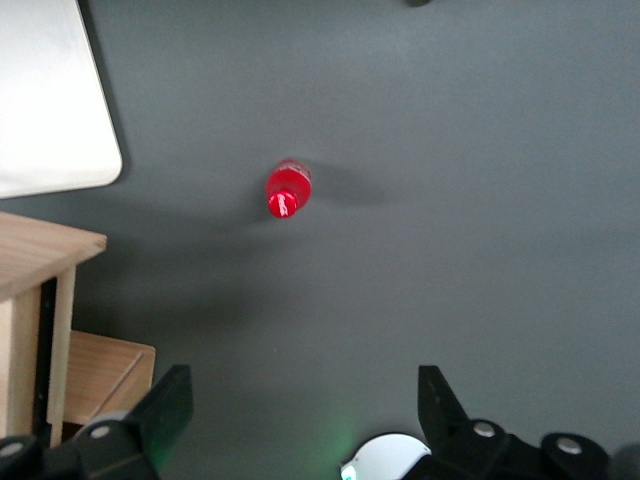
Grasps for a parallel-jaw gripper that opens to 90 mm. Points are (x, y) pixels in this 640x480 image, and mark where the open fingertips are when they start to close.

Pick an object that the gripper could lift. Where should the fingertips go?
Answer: [[252, 180], [316, 207]]

